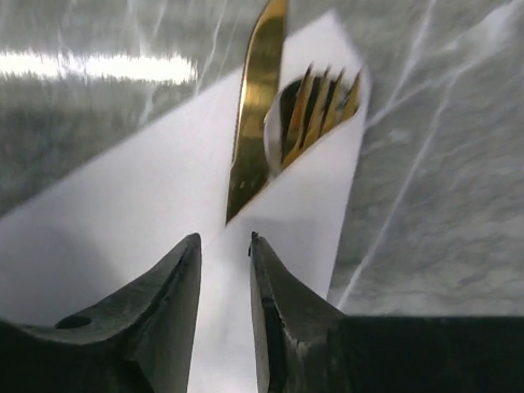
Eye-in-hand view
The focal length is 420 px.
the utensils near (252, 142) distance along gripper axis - 49 mm.
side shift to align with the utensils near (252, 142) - Right by 11 mm.
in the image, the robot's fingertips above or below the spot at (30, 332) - Above.
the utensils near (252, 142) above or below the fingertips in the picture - Above.
